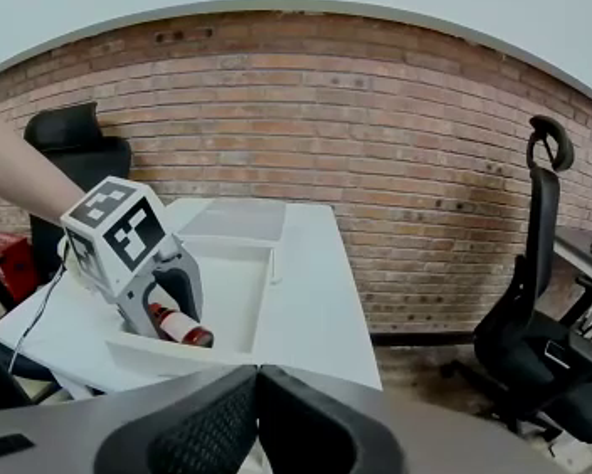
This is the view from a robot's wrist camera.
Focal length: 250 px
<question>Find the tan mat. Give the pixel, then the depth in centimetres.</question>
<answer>I don't see a tan mat.</answer>
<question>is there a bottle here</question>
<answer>yes</answer>
